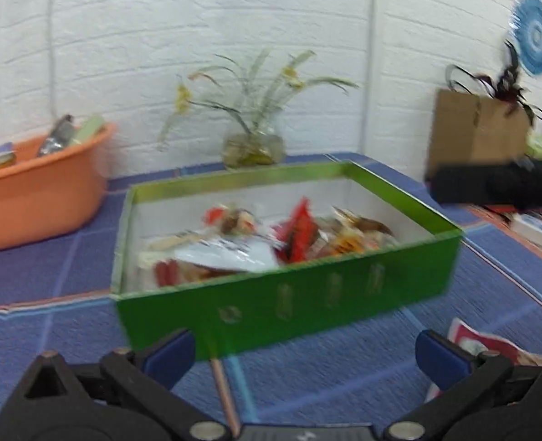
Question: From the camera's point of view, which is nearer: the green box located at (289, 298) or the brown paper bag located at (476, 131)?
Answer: the green box

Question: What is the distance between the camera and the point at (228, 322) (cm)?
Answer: 21.7 cm

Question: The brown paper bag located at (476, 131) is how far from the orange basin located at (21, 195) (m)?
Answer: 0.857 m

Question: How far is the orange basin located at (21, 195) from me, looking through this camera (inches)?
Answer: 13.6 in

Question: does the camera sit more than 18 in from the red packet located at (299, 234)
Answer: no

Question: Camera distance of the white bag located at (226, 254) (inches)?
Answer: 10.2 in

